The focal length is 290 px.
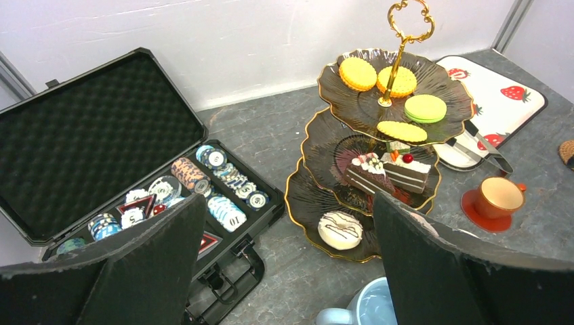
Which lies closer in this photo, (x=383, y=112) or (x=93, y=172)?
(x=383, y=112)

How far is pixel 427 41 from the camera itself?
78.1 centimetres

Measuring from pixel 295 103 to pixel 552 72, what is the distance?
66.2cm

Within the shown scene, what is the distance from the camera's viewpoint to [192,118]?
586mm

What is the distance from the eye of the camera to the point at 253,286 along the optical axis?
0.44 meters

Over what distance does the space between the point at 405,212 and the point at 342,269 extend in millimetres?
381

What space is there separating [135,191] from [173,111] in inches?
6.72

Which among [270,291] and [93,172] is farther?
[93,172]

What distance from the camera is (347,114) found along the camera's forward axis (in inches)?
12.42

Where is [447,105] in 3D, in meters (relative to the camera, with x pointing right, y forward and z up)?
(0.182, 0.326, 0.064)

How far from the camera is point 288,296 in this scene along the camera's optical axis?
43.7 centimetres

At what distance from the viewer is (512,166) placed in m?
0.56

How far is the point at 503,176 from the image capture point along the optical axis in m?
0.53

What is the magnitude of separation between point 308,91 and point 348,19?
0.19m

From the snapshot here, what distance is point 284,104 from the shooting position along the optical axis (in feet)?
2.35

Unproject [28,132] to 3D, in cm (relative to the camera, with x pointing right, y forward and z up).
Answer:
(-42.0, 47.8, 4.9)

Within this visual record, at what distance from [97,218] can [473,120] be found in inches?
29.95

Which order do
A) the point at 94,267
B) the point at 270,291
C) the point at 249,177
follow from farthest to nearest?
the point at 249,177
the point at 270,291
the point at 94,267

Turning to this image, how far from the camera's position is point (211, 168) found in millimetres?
539

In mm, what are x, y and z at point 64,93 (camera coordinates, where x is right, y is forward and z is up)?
(-380, 501, 118)

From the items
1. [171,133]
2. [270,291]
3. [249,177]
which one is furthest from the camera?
[171,133]

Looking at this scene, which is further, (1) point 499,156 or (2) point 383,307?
(1) point 499,156

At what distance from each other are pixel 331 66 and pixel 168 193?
0.34 meters
